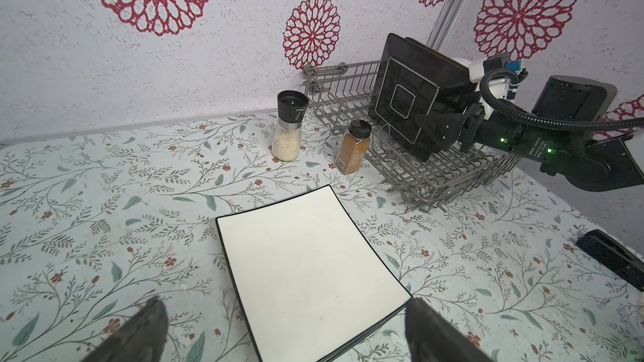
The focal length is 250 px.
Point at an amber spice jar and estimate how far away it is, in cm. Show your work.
Position in the image: (356, 139)
Endpoints: (344, 174), (363, 120)
Apparent size = √((363 − 344)² + (174 − 120)²) = 57 px
Actual size ≈ 11.4 cm
Depth = focal length × actual size ÷ apparent size = 250 × 11.4 ÷ 57 = 50.0 cm
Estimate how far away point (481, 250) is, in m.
0.457
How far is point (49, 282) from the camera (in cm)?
32.7
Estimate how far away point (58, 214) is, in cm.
39.5
